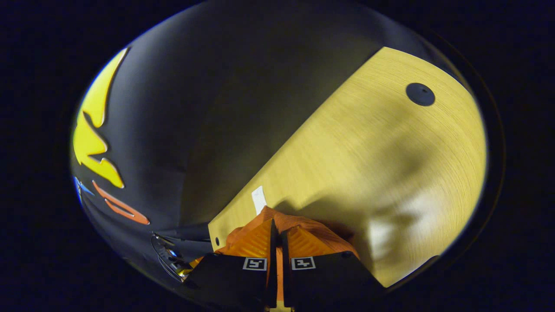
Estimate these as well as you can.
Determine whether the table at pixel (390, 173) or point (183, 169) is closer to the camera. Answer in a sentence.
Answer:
Between the table at pixel (390, 173) and point (183, 169), the one closer to the camera is the table at pixel (390, 173).
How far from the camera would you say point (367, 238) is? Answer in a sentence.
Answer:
Measured from the camera, point (367, 238) is 138 millimetres away.
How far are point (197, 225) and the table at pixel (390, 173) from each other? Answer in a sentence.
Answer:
In the real scene, point (197, 225) and the table at pixel (390, 173) are separated by 828 millimetres, point to point.
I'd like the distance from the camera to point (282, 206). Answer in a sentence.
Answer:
The depth of point (282, 206) is 286 millimetres.
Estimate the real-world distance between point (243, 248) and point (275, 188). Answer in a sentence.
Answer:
Measured point to point, point (243, 248) and point (275, 188) are 242 millimetres apart.
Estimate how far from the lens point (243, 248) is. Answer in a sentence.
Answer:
Point (243, 248) is at a depth of 80 millimetres.
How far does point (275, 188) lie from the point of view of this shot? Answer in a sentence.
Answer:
Point (275, 188) lies at roughly 320 millimetres from the camera.
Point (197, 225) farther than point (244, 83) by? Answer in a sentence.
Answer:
Relative to the camera, point (197, 225) is deeper than point (244, 83) by 427 millimetres.
